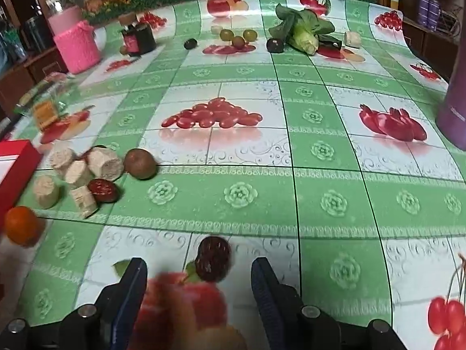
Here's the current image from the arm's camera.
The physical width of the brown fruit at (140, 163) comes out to 28 millimeters.
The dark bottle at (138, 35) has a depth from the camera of 373 millimeters.
